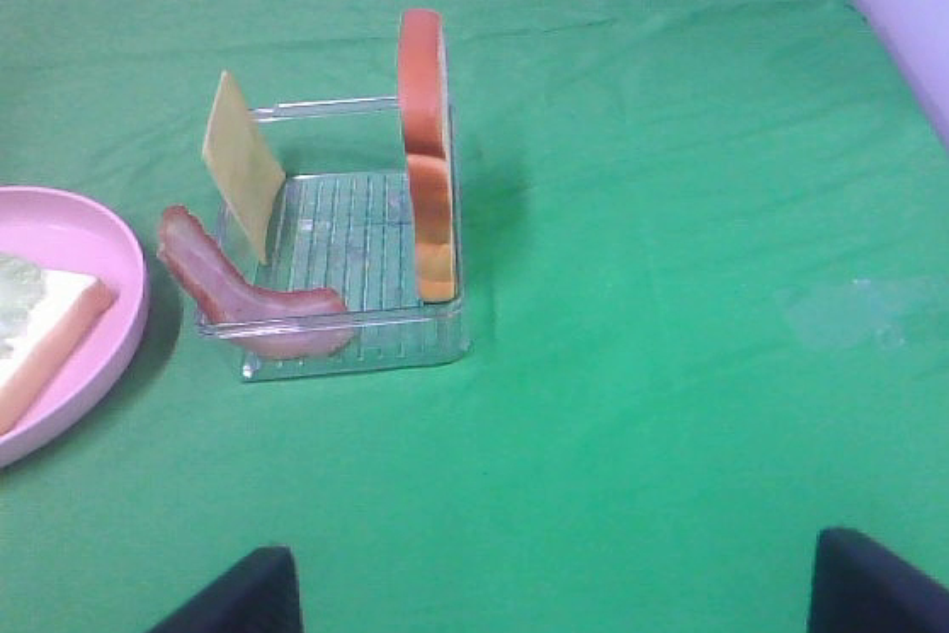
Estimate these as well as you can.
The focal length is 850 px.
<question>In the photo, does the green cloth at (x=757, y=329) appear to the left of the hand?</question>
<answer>no</answer>
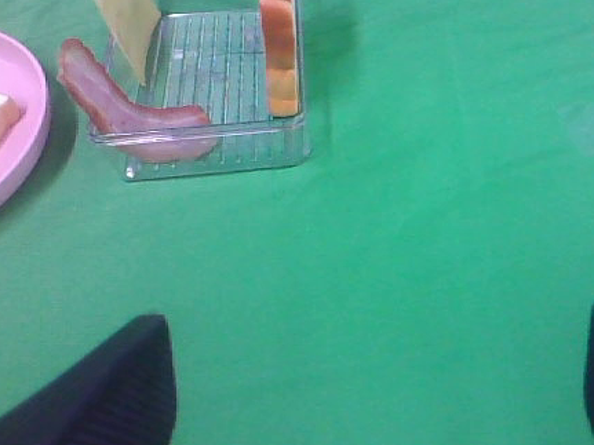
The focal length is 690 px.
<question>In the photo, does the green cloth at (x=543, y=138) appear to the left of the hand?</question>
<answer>no</answer>
